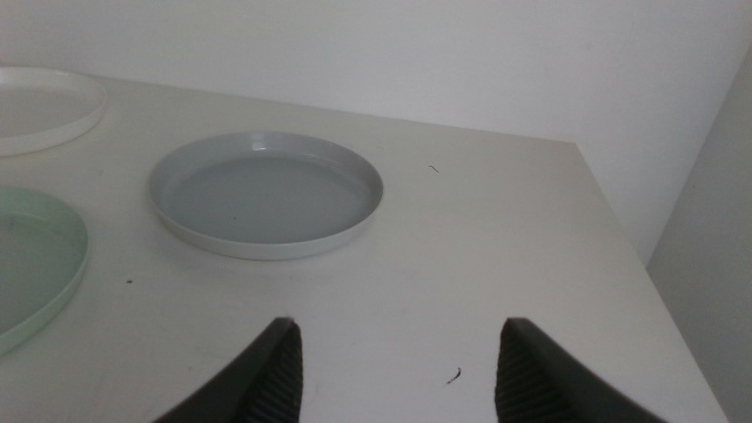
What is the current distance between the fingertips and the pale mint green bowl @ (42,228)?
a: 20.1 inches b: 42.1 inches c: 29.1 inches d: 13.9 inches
d
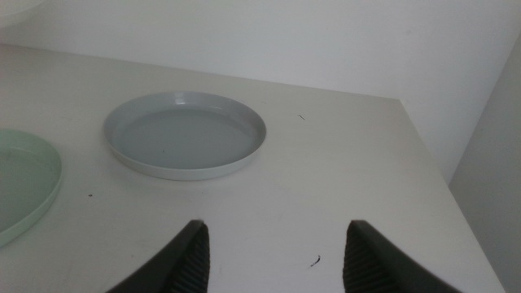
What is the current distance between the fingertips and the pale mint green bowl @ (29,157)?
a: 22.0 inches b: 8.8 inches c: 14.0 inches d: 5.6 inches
c
